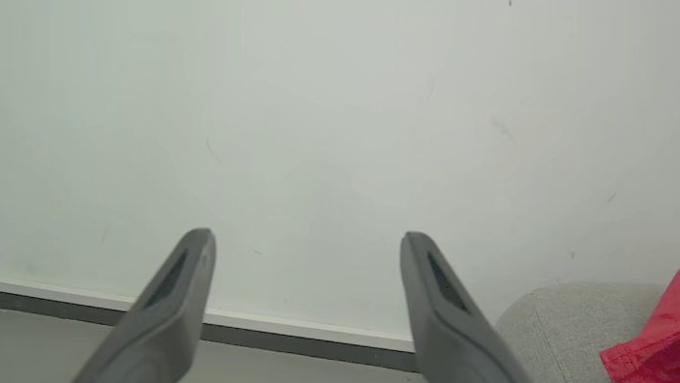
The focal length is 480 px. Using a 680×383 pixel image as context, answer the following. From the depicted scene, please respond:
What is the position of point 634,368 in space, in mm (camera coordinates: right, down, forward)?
(194, 117, 314)

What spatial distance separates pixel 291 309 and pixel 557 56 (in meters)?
0.545

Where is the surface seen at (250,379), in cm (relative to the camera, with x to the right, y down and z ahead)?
(-15.2, 31.4, 77.2)

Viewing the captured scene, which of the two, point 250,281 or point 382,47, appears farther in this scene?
point 250,281

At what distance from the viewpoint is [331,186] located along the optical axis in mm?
715

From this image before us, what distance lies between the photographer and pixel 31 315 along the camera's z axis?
0.875 meters

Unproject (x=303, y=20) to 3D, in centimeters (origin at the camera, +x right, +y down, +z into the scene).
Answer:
(-5.1, -22.7, 64.1)

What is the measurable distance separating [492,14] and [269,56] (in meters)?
0.294

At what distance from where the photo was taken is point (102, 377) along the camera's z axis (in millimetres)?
67

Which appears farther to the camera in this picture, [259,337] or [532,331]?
[259,337]

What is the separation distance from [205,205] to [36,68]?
0.334 meters

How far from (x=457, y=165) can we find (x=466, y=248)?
0.426ft

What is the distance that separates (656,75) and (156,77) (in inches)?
26.31

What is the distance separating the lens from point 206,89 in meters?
0.690

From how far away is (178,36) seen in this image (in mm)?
668

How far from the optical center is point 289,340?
0.821m

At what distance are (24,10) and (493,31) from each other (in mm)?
667

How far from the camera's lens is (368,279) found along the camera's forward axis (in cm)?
76.4

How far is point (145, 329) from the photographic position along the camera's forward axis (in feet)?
0.253

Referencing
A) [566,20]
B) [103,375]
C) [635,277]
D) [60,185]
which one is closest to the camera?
[103,375]

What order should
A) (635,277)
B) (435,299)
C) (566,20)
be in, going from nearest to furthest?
(435,299)
(566,20)
(635,277)

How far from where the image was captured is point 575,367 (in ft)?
1.215

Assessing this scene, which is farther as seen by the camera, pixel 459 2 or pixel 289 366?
pixel 289 366
